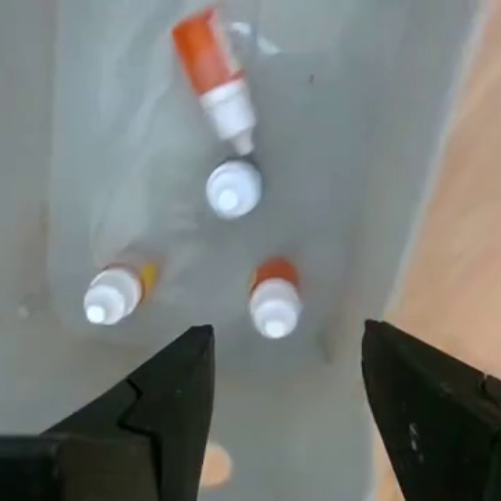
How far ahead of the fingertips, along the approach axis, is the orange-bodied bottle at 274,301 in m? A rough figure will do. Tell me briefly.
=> Roughly 0.04 m.
